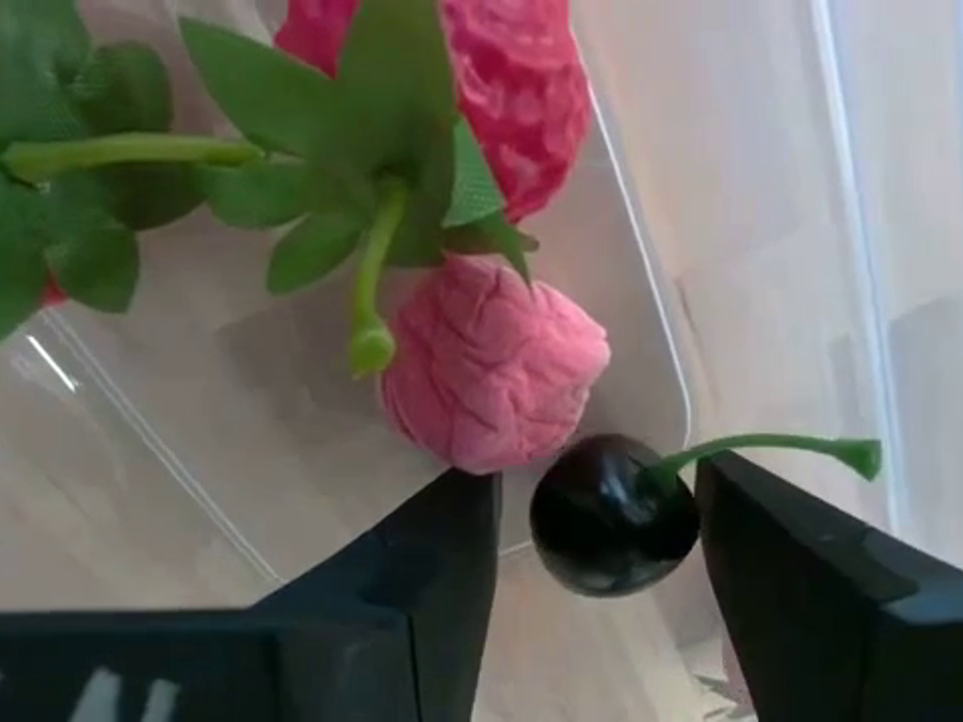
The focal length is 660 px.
claw tip to the dark cherry @ column 612, row 520 distance:
1.2 cm
